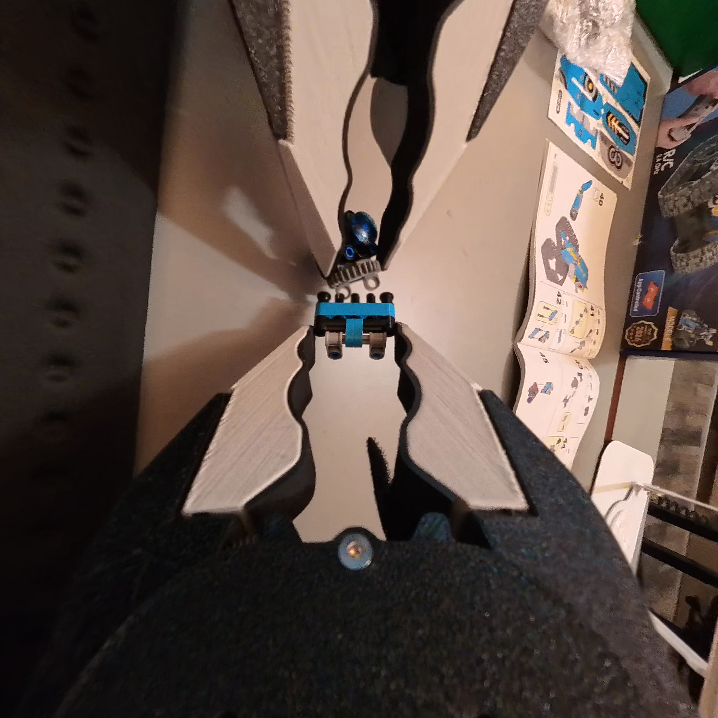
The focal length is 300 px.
| which nearer the spot at x=224, y=246 or the spot at x=12, y=437 | the spot at x=12, y=437 |
| depth reading for the spot at x=301, y=304 | 18.1 centimeters |
| straight-line distance the spot at x=413, y=321 to the spot at x=258, y=493 | 17.7 centimeters |
| range offset the spot at x=427, y=256 behind the spot at x=258, y=493 | 15.7 centimeters |
| measured depth of the spot at x=667, y=241 | 34.4 centimeters |
| the spot at x=413, y=321 camera range | 22.1 centimeters |
